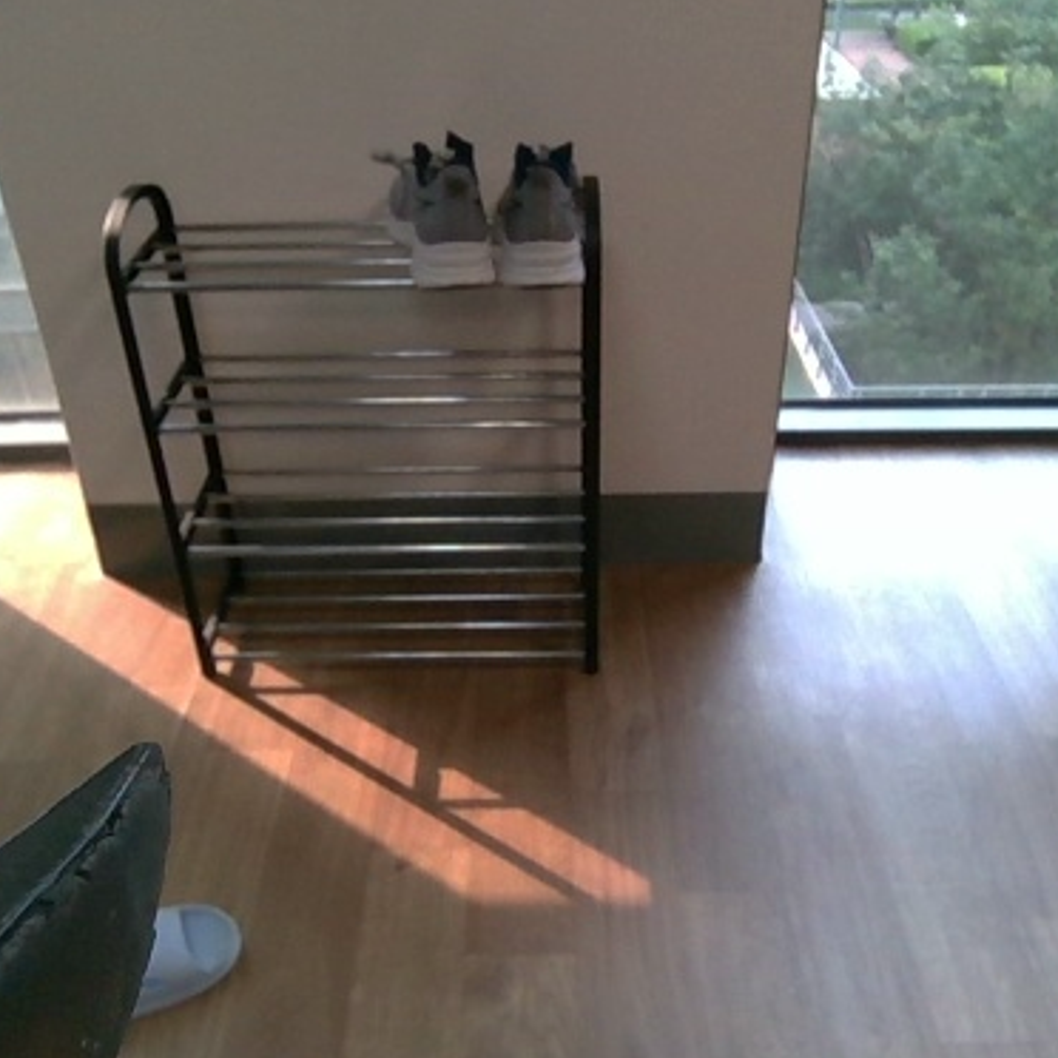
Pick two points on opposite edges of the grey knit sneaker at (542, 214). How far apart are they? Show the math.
Actual span ≈ 7.2 cm
Edges: (498, 217), (578, 213)
Span in pixels = √((578 − 498)² + (217 − 213)²) = 80 px
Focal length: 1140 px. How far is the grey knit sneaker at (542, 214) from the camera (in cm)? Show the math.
Distance = focal length × actual span ÷ span in pixels = 1140 × 7.2 ÷ 80 = 102.6 cm
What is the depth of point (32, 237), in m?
1.21
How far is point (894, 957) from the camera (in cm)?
98.7
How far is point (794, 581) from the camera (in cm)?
146.2
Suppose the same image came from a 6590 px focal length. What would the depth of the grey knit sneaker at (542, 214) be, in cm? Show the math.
Distance = focal length × actual span ÷ span in pixels = 6590 × 7.2 ÷ 80 = 593.1 cm
